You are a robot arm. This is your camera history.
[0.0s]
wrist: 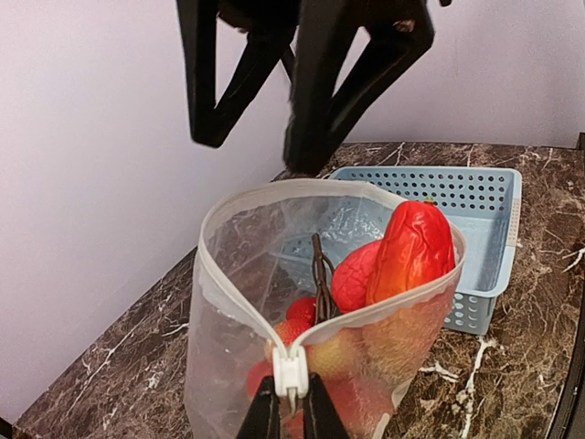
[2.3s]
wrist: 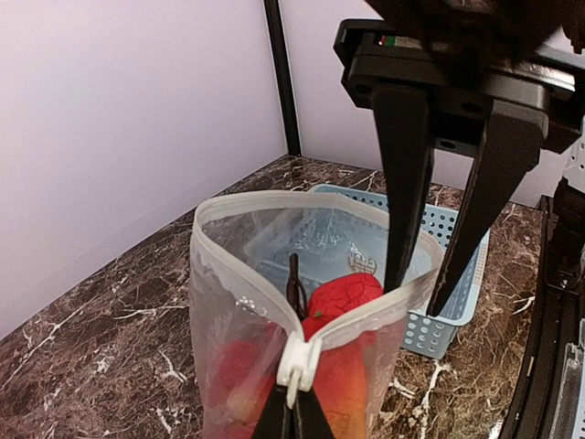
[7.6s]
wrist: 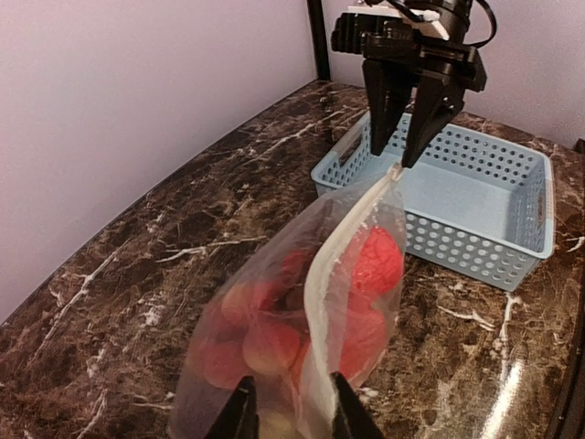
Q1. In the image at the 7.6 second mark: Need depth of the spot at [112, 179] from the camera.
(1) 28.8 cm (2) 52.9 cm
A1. (2)

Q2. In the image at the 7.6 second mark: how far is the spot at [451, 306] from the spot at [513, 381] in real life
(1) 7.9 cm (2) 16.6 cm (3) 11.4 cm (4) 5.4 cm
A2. (3)

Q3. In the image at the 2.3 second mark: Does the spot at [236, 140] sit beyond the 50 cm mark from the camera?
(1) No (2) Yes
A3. (2)

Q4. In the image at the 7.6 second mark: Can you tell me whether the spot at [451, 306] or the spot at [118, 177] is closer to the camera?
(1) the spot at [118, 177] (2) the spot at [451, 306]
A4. (2)

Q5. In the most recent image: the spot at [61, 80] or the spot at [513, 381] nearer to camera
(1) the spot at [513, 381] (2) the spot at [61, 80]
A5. (1)

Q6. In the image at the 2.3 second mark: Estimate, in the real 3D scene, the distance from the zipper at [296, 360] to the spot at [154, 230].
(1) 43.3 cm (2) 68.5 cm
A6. (2)

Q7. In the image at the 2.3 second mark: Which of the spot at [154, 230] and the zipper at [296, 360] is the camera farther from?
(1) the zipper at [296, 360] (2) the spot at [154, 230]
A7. (2)

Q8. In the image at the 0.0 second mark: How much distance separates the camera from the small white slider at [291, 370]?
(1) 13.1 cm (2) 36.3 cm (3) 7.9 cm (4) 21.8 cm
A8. (3)

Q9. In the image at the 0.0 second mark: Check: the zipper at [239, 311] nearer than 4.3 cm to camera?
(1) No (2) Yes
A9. (1)

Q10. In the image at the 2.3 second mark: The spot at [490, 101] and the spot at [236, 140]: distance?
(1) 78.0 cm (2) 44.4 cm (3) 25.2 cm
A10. (1)

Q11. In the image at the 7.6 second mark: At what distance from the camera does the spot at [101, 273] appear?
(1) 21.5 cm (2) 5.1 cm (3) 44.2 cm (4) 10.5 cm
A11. (3)

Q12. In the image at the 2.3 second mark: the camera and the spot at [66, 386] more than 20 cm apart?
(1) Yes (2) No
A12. (1)

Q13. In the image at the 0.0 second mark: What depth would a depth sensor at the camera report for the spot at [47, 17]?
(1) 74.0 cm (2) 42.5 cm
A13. (2)

